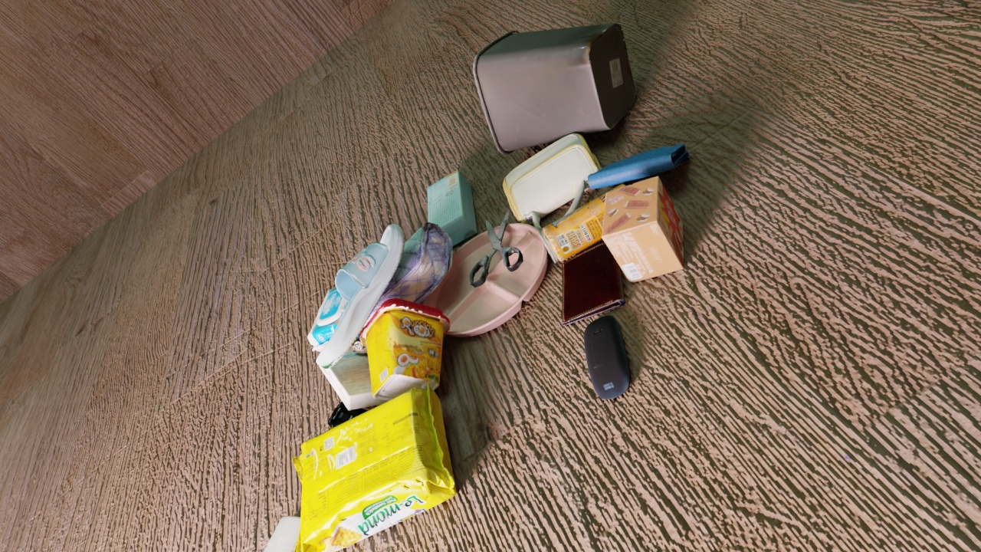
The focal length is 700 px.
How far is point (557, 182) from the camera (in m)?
1.139
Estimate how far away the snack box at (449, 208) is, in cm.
131.9
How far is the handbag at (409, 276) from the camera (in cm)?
117.9
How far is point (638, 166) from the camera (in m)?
1.040
